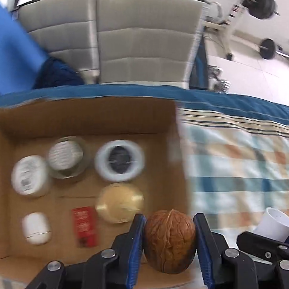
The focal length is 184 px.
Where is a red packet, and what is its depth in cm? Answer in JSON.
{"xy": [85, 227], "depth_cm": 27.8}
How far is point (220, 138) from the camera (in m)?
0.380
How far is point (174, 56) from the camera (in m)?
0.650
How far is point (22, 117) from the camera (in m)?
0.232
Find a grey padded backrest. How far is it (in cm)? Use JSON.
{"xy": [137, 42], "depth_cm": 57.3}
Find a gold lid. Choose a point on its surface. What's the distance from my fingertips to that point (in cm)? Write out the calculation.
Where the fingertips would meet: at (167, 218), depth ≈ 13.1 cm
Gold lid: at (119, 203), depth ≈ 27.9 cm
Forward = object depth − fingertip depth = 27.9 − 13.1 = 14.8 cm
Right of the fingertips ≈ -7.6 cm
Down from the fingertips ≈ 1.8 cm
Straight-line distance = √(forward² + right² + down²) = √(14.8² + (-7.6)² + 1.8²) = 16.7 cm
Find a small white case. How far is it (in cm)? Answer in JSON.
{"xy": [36, 228], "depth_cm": 24.2}
